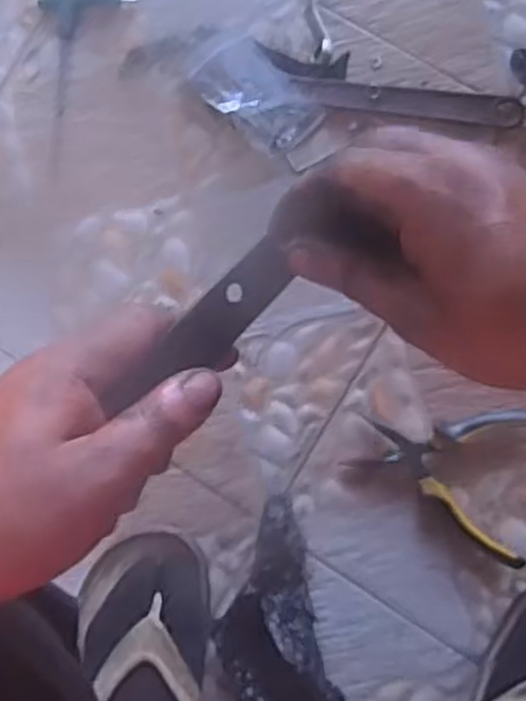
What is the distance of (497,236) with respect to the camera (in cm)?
26.3

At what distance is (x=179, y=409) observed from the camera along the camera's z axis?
0.313 meters

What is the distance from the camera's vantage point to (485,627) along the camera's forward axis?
0.685 meters

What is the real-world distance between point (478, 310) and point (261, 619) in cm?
47.0

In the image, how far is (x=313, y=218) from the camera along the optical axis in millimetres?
306

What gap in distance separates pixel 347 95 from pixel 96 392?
432mm

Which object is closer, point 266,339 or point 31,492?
point 31,492

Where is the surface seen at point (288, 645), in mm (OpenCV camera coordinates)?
(20, 222, 667)

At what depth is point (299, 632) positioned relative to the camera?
67.1cm

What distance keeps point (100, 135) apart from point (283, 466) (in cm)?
32.8

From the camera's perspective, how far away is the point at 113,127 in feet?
2.262

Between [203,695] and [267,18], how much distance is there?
570 millimetres

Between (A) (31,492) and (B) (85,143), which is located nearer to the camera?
(A) (31,492)

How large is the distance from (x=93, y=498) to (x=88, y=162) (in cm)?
47.2

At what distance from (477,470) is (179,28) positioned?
1.481 feet

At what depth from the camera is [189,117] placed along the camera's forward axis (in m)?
0.658

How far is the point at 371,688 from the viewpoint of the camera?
70.9 centimetres

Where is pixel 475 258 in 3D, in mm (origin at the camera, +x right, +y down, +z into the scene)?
(71, -31, 263)

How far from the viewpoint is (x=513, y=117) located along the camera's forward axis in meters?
0.640

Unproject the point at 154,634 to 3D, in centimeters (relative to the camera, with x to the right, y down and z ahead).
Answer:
(-8.4, 21.3, 66.4)

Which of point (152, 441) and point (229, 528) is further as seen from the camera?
point (229, 528)
